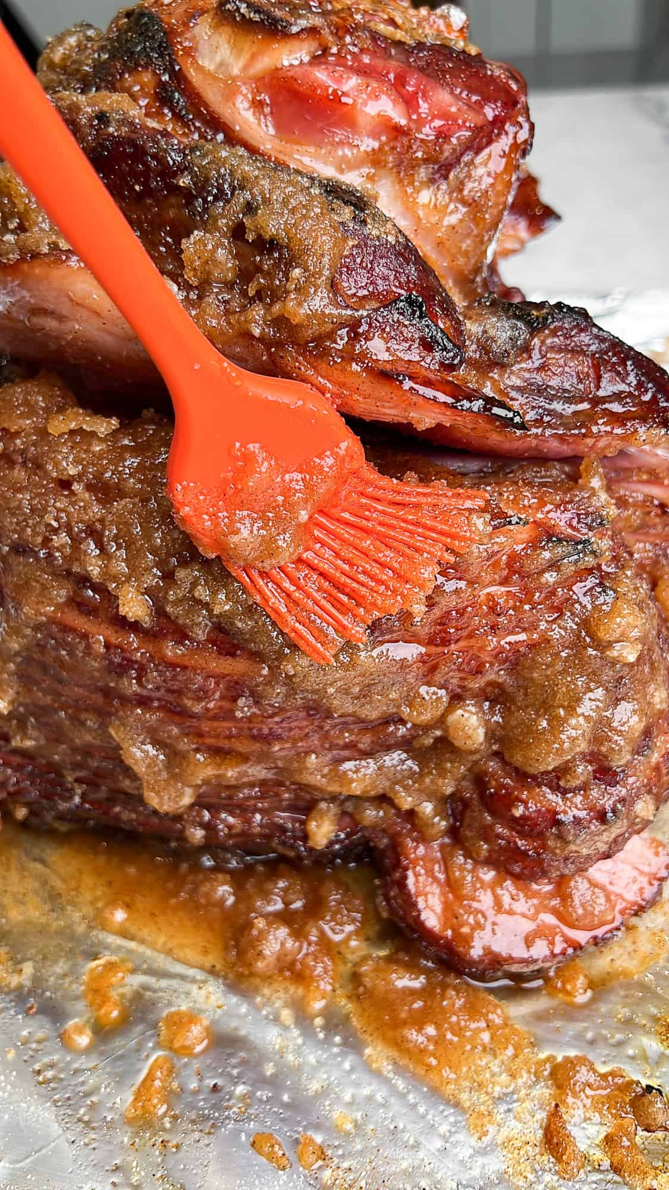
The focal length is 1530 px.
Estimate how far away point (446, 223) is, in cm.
39.7
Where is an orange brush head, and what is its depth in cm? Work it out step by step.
Pixel: (306, 509)
Opposite edges: (173, 397), (423, 602)
Apparent size = √((423 − 173)² + (602 − 397)²) = 323 px
True size ≈ 7.0 cm
Distance = focal length × true size ÷ apparent size = 1530 × 7.0 ÷ 323 = 33.2 cm
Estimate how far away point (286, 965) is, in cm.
40.6
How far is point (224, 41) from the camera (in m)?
0.379
